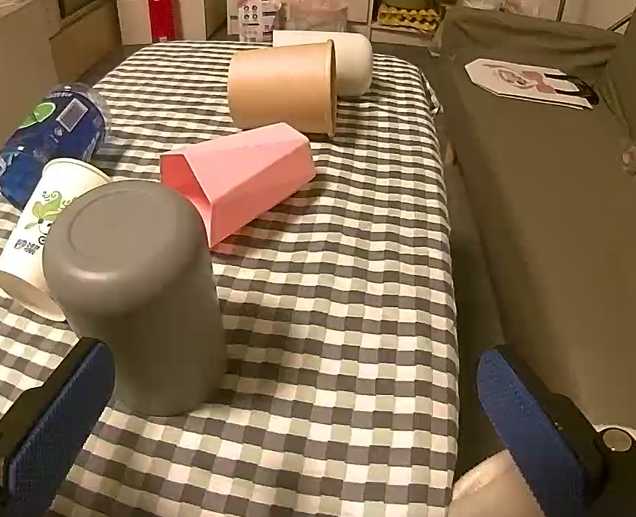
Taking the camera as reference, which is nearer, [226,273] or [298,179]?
[226,273]

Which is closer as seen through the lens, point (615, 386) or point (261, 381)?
point (261, 381)

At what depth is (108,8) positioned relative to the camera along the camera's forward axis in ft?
5.529

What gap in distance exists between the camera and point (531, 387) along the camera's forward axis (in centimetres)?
8.5

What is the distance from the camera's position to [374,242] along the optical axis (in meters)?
0.294

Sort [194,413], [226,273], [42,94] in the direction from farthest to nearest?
1. [42,94]
2. [226,273]
3. [194,413]

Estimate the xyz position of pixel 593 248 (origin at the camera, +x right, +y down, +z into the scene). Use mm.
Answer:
(438, -6, 599)

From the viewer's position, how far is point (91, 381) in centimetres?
9.0

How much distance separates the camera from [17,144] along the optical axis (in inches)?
9.99

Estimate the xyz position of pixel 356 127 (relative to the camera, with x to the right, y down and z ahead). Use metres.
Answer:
(0.038, -0.124, 0.401)

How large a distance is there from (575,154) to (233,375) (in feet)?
2.794

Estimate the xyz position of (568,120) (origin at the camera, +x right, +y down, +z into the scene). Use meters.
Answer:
(0.605, -0.314, 0.885)

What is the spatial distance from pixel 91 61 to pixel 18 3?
26.87 inches

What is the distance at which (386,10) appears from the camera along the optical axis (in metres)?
1.856

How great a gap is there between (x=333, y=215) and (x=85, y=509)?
0.242 metres

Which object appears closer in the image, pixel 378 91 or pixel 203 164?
pixel 203 164

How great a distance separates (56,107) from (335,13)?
1.645 m

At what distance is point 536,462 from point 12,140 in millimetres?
348

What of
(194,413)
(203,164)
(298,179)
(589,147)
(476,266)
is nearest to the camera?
(194,413)

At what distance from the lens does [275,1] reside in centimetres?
173.6

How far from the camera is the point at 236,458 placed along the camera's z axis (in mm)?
190

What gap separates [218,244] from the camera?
28.8cm

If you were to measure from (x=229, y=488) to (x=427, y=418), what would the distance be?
0.335ft
